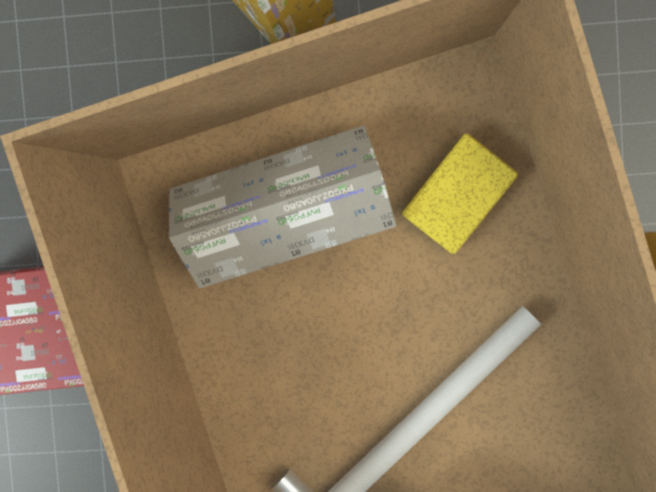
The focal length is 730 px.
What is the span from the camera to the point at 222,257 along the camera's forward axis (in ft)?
2.136

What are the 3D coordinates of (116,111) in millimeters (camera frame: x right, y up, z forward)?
(-151, 96, 518)

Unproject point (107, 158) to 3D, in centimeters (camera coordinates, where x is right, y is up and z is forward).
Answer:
(-21.1, 8.4, 69.5)

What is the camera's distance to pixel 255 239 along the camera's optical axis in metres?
0.643

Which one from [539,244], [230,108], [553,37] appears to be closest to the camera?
[553,37]

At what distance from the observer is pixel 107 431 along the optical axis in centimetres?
51.5

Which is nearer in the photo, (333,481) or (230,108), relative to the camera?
(230,108)

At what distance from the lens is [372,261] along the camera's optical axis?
715 millimetres

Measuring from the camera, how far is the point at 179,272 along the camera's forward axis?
2.383ft

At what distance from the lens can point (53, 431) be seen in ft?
2.448

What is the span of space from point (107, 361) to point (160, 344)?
12.7cm

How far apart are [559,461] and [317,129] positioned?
405 millimetres

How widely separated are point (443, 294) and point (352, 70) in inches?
9.22

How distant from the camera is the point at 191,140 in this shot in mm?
718

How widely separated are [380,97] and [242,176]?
15.8 cm

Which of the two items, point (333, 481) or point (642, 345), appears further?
point (333, 481)

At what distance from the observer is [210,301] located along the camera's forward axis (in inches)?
28.59
